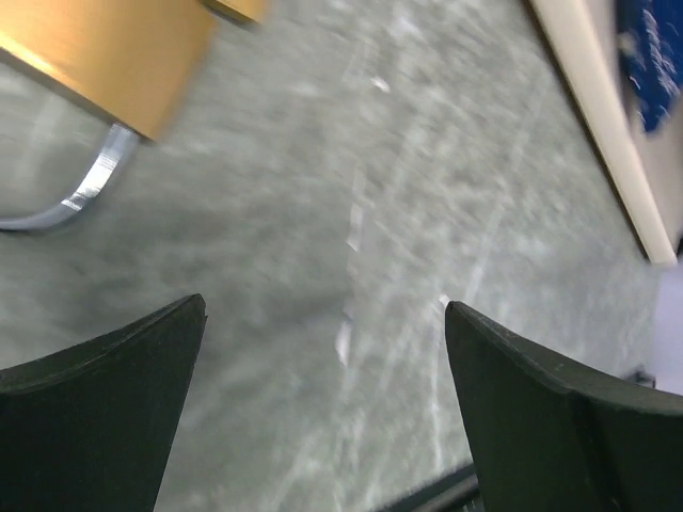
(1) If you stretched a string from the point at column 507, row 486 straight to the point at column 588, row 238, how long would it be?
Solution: Around 39.4 cm.
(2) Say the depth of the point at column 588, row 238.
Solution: Roughly 41.7 cm.
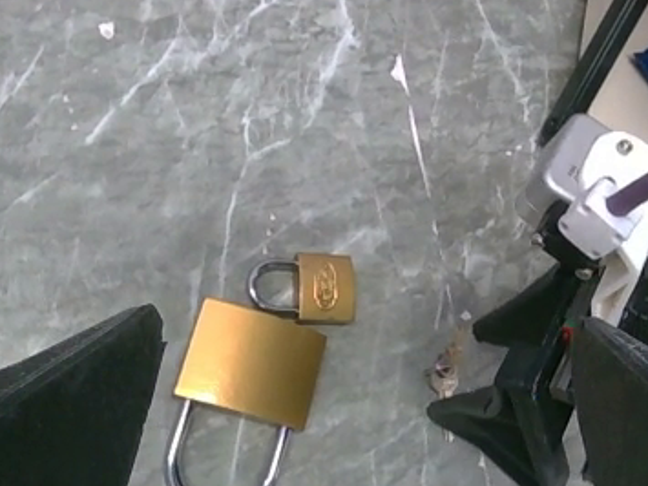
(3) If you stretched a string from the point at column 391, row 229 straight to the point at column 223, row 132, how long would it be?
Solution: Around 11.1 cm.
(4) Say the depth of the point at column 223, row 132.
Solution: Roughly 40.5 cm.
